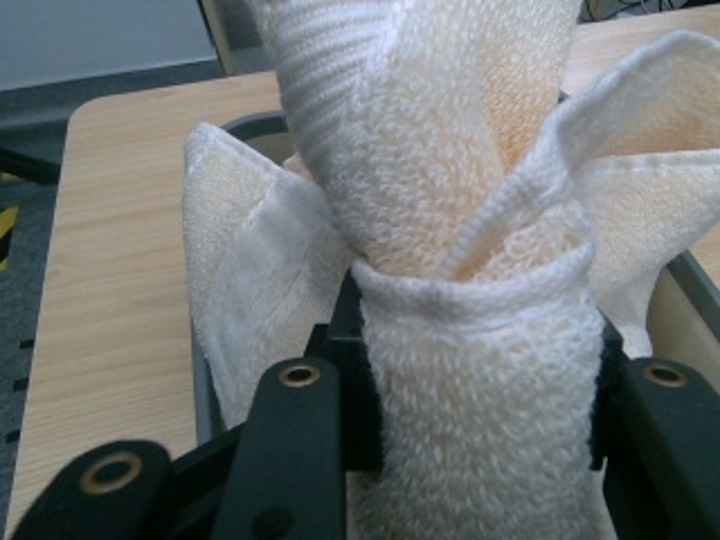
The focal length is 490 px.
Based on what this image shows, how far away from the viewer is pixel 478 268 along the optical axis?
0.247ft

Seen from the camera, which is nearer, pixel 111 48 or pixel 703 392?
pixel 703 392

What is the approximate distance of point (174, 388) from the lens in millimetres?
264

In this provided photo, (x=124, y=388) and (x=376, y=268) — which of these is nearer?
(x=376, y=268)

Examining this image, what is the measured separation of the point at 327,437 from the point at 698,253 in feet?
1.047

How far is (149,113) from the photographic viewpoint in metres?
0.397

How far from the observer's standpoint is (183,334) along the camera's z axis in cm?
28.2

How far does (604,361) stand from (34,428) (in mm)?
278

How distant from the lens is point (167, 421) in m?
0.254

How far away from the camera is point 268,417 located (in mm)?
65

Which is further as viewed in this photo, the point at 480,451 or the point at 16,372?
the point at 16,372

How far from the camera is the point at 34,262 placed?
1.090 meters

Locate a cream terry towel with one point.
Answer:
[464, 223]

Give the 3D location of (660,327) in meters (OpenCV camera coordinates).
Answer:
(0.132, 0.025, 0.202)

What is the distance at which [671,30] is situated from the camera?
0.432 m

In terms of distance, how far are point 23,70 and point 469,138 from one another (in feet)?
5.170

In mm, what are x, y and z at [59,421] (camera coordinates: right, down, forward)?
(-150, 77, 258)
